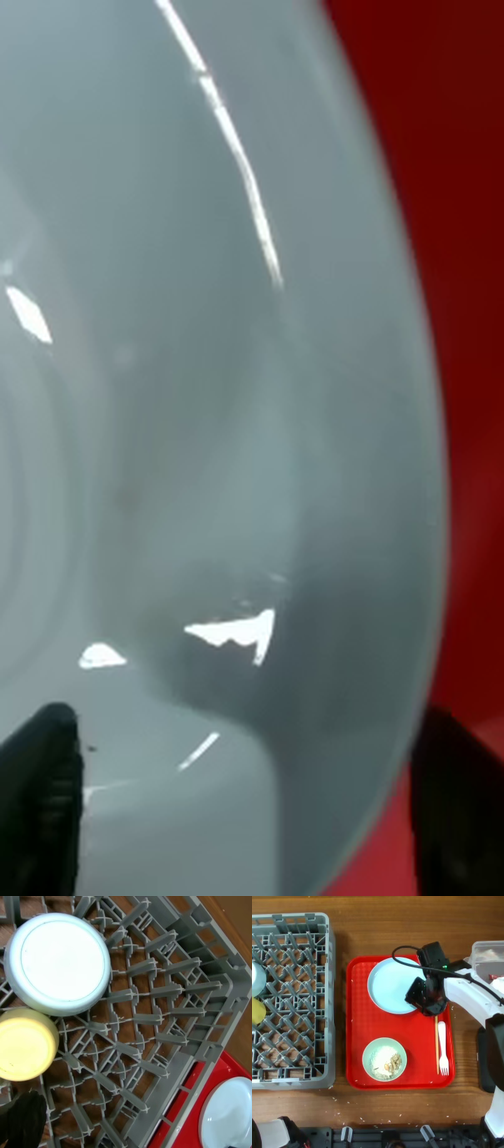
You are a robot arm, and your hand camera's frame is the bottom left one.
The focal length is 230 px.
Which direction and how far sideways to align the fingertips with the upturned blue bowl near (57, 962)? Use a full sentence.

The horizontal offset in the image from the tool tip to the upturned blue bowl near (57, 962) is 98 millimetres to the left.

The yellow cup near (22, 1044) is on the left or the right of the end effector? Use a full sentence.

From the hand's current position, the yellow cup near (22, 1044) is to the left.

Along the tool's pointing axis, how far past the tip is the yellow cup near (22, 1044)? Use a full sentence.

Measured along the approach axis, the fingertips are short of the yellow cup near (22, 1044) by 98 millimetres.

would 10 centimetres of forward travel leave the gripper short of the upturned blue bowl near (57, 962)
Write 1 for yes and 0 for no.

1

